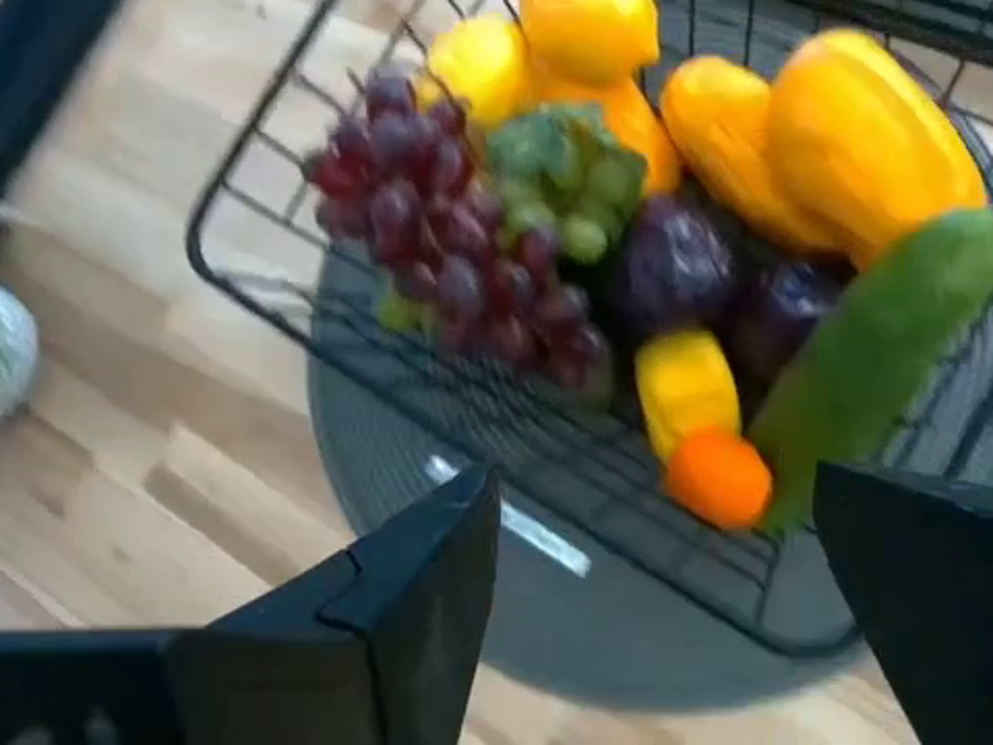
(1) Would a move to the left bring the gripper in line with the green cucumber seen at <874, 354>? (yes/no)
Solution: no
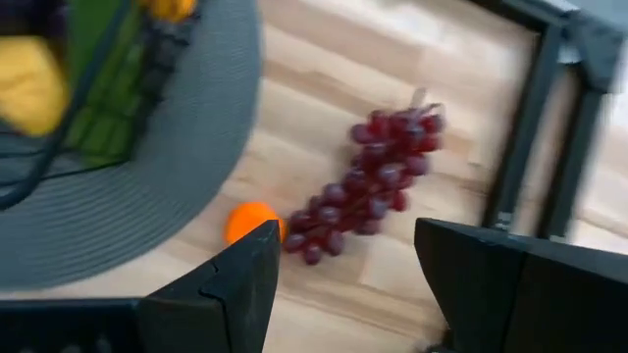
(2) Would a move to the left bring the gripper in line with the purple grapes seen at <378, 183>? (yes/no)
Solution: no
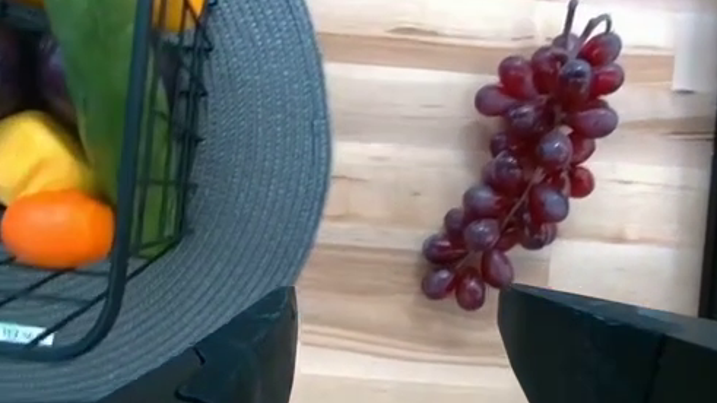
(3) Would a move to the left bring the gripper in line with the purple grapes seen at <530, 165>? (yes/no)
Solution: no
